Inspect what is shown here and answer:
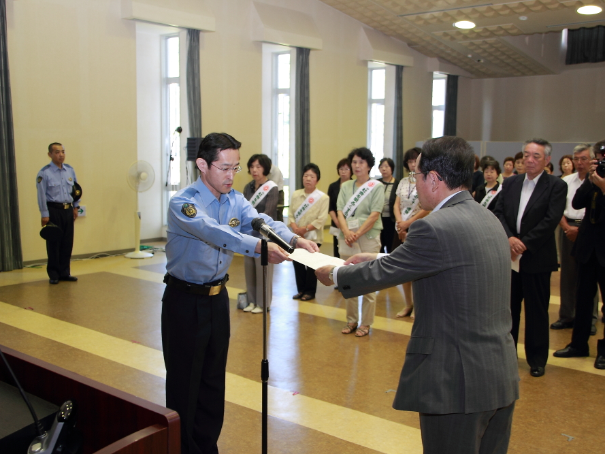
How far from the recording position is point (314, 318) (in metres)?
5.37

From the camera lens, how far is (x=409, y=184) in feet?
18.4

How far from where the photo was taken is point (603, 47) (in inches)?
514

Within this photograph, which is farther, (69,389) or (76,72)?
(76,72)

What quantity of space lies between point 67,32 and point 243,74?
9.67 ft

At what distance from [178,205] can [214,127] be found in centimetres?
714

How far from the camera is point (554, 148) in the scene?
11904 mm

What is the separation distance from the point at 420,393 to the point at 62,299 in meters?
4.92

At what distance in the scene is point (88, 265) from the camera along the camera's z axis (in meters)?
7.66

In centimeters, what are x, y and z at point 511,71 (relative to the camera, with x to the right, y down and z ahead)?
(523, -389, 1465)

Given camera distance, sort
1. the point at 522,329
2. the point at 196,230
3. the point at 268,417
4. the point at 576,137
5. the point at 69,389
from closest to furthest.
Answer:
1. the point at 69,389
2. the point at 196,230
3. the point at 268,417
4. the point at 522,329
5. the point at 576,137

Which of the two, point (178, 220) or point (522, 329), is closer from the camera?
point (178, 220)

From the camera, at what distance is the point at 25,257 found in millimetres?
7489

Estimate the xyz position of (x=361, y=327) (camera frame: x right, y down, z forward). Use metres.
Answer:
(0.49, 0.84, 4.86)

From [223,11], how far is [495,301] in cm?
847

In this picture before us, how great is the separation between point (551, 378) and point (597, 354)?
0.61 meters

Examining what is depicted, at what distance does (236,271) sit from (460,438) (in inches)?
230

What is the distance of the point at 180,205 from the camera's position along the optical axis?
2.37 metres

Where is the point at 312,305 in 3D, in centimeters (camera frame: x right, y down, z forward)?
(10, 79, 584)

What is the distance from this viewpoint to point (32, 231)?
7.53 metres

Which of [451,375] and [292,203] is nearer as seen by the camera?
[451,375]

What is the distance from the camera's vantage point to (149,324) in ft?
16.5

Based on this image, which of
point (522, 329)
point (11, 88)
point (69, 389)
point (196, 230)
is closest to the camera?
point (69, 389)
